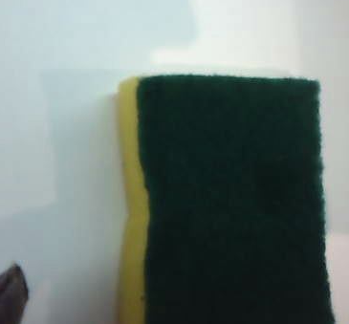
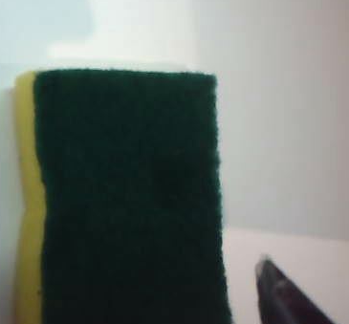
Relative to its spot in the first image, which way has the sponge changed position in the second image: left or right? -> left
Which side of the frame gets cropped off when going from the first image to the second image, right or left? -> left
